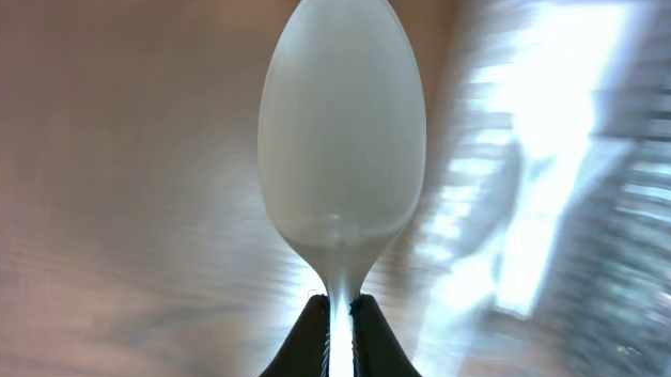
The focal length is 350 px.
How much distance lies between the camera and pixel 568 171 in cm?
21.5

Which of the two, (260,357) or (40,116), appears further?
(260,357)

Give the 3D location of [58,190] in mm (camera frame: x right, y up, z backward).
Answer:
(-164, -1, -204)

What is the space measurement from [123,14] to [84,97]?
5.0 cm

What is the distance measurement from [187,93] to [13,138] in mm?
102

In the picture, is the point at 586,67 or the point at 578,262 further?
the point at 578,262

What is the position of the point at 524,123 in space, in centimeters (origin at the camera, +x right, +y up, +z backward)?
(11.3, 3.9, -20.6)

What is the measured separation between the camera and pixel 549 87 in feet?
0.655

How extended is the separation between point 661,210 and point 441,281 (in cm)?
15.5

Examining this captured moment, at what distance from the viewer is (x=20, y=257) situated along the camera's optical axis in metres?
0.216

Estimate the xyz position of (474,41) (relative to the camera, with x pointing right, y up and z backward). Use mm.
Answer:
(77, 81, -190)

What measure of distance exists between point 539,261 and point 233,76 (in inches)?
9.05

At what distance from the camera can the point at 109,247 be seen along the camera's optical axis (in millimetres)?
217

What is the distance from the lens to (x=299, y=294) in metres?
0.236

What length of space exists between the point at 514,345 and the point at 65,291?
317 mm

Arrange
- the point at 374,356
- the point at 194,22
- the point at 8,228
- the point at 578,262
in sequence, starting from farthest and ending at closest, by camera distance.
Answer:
the point at 578,262 → the point at 8,228 → the point at 194,22 → the point at 374,356

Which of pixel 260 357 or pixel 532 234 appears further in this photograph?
pixel 260 357

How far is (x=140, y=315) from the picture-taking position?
0.234 m

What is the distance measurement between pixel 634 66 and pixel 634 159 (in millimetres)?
58

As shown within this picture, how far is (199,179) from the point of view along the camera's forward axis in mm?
207

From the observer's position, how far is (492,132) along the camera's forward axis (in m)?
0.207

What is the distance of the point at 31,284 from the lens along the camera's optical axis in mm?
222

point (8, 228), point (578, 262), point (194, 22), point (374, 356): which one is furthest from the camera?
point (578, 262)
